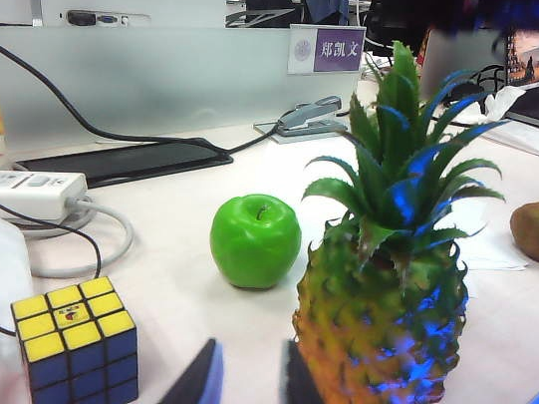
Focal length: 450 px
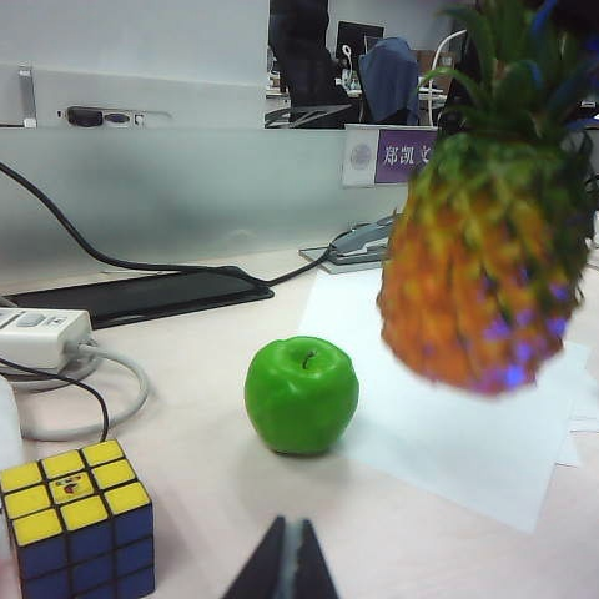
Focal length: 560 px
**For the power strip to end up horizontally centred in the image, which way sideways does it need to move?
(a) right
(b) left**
(a) right

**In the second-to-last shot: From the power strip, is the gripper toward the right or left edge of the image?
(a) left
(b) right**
(b) right

